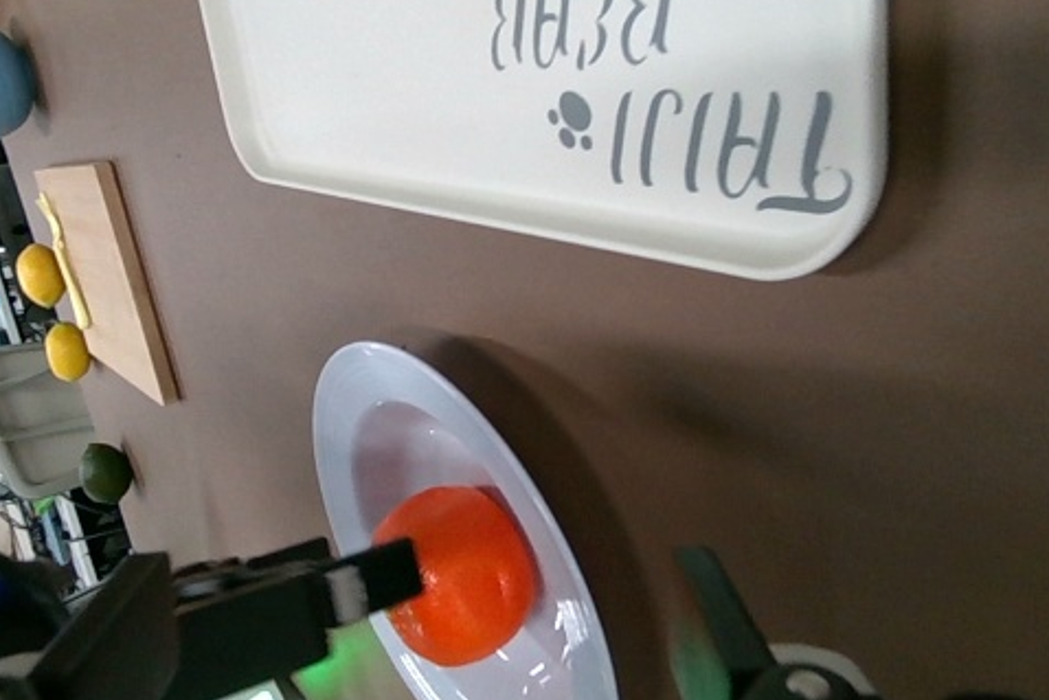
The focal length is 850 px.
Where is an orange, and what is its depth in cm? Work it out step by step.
Location: (455, 573)
Endpoints: (444, 487), (478, 662)
Size in pixels = sqrt((478 - 444)^2 + (662 - 487)^2) = 178 px
True size: about 7.2 cm
Depth = focal length * true size / size in pixels = 850 * 7.2 / 178 = 34.4 cm
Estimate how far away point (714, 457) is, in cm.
27.0
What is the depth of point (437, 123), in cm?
33.7
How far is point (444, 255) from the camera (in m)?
0.36
